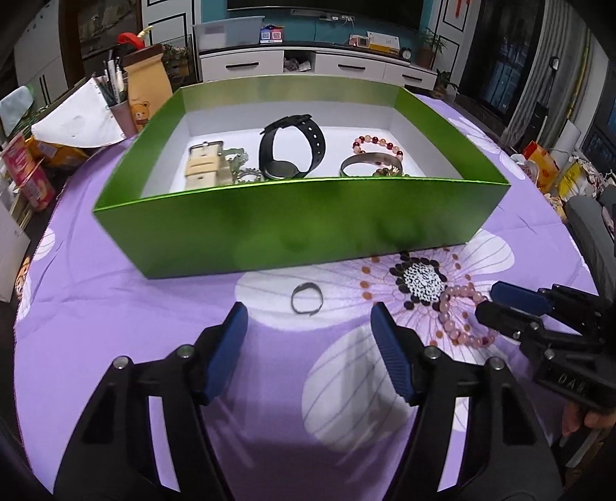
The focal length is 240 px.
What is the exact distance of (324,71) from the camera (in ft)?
4.815

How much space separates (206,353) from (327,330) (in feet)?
0.262

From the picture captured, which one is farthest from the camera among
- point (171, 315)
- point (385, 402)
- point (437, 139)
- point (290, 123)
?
point (437, 139)

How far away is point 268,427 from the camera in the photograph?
9.9 centimetres

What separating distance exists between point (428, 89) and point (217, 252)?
2.489m

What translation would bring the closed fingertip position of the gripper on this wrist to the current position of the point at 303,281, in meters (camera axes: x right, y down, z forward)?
(-0.003, -0.010, 0.025)

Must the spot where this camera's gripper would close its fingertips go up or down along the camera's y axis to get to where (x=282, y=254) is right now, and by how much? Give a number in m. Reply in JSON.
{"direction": "up", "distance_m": 0.029}

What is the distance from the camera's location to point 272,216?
0.380 ft

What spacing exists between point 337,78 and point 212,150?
0.190 meters

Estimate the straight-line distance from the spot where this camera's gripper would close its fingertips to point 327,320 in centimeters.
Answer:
2.0

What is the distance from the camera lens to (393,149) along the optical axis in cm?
25.9

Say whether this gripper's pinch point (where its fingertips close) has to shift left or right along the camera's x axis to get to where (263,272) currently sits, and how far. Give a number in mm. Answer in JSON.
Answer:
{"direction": "left", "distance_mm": 30}

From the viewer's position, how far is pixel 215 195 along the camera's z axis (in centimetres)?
9.8

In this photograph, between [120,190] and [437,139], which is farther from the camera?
[437,139]

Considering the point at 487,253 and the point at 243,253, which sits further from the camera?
the point at 487,253

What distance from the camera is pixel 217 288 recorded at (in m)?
0.146

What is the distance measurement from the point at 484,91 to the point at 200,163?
3.394m

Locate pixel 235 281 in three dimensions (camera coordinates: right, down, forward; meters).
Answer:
(-0.048, 0.025, 0.151)

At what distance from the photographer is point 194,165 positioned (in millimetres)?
128

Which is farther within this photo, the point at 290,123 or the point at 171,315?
the point at 290,123

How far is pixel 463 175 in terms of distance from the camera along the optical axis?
0.585 ft

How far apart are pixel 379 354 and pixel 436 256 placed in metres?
0.097

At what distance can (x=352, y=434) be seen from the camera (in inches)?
3.89

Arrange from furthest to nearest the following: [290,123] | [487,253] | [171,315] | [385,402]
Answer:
[487,253], [290,123], [171,315], [385,402]

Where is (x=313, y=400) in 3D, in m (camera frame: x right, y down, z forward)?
(0.003, 0.087, 0.111)

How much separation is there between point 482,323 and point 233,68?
1.870m

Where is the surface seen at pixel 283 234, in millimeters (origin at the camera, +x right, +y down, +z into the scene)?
(-13, -5, 130)
